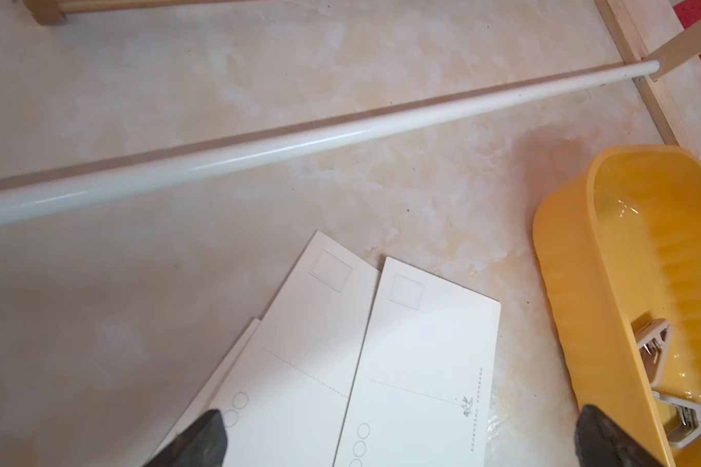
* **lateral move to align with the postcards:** left by 4mm
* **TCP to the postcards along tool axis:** 82mm
